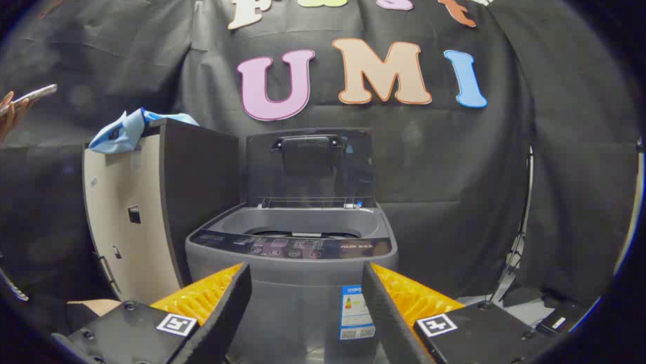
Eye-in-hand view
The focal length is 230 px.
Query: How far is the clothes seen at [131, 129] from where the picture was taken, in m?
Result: Roughly 0.263 meters from the viewpoint.
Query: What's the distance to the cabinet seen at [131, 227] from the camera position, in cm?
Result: That's 31.0 centimeters.
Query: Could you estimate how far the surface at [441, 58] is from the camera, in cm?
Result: It's about 67.1 centimeters away.
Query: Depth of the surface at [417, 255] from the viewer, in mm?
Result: It's roughly 731 millimeters from the lens.
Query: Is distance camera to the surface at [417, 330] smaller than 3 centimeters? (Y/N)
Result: N
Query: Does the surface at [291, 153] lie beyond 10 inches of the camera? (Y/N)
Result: Y
